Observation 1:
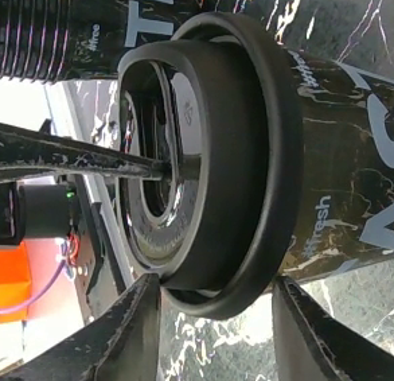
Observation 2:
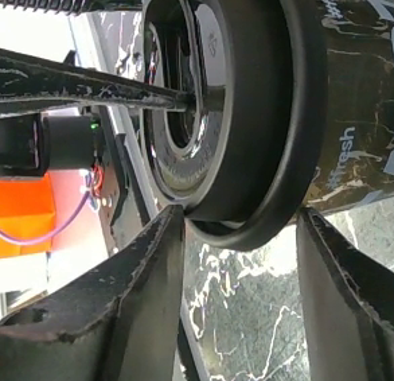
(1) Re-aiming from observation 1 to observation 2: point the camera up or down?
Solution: down
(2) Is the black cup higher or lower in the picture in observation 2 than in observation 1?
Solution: higher
